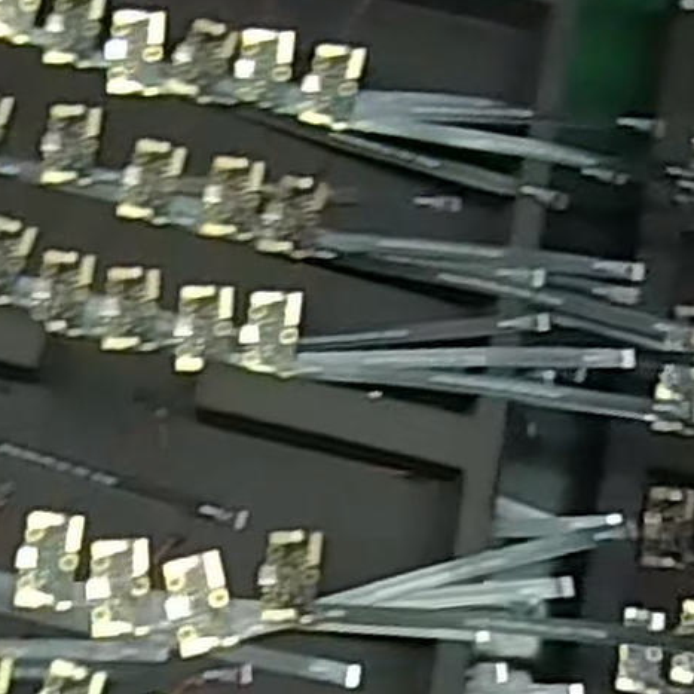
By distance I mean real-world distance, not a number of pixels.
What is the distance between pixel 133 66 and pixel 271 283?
0.386ft

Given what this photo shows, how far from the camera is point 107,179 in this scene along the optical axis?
49.5 centimetres

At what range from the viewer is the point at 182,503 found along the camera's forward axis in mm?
461

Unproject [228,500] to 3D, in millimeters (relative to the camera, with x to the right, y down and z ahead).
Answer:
(-48, 61, 465)

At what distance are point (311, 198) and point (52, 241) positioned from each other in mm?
112

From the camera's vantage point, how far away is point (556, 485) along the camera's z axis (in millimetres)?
602

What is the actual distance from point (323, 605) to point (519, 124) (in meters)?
0.215

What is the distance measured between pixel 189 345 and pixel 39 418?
68mm

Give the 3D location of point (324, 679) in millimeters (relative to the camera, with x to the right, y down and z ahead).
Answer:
(-10, 126, 448)

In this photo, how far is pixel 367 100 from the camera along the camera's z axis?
511 millimetres

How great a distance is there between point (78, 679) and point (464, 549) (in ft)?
0.502

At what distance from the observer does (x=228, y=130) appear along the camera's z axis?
1.664 ft

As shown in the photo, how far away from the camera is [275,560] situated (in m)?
0.455

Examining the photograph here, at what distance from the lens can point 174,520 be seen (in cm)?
46.0

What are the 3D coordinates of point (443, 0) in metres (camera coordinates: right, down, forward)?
(0.041, -0.153, 0.524)

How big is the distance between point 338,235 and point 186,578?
154mm

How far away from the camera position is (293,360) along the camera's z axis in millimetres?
476

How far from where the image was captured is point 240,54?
51.2cm
